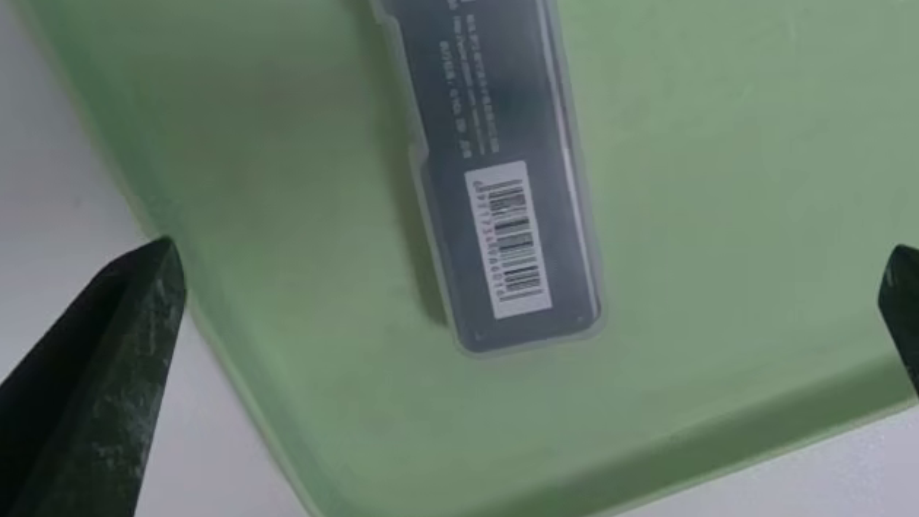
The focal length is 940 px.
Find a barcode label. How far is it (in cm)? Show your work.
Location: (499, 186)
Endpoints: (494, 167), (523, 313)
Size in the image = √((523 − 494)² + (313 − 167)²) = 149 px
True size ≈ 3.3 cm
Distance from the camera = focal length × true size ÷ size in the image = 940 × 3.3 ÷ 149 = 20.8 cm
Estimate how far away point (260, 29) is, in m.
0.199
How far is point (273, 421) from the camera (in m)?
0.227
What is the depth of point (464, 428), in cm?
23.6
